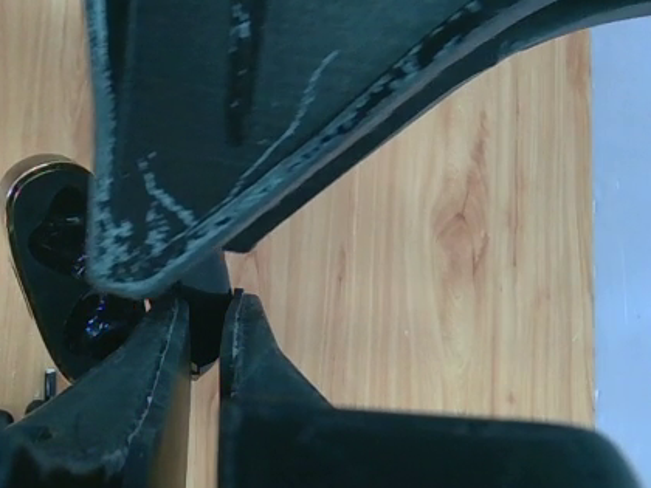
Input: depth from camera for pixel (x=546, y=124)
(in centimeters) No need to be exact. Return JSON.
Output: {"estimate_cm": 59}
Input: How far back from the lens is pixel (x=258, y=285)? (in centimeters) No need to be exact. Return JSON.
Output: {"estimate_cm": 42}
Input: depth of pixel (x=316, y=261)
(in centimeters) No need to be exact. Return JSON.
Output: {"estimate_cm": 44}
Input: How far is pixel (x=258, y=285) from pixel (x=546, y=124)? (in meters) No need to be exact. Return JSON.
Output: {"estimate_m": 0.31}
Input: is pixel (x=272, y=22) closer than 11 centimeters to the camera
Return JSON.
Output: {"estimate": true}
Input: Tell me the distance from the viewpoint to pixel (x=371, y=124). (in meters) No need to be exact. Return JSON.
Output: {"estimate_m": 0.09}
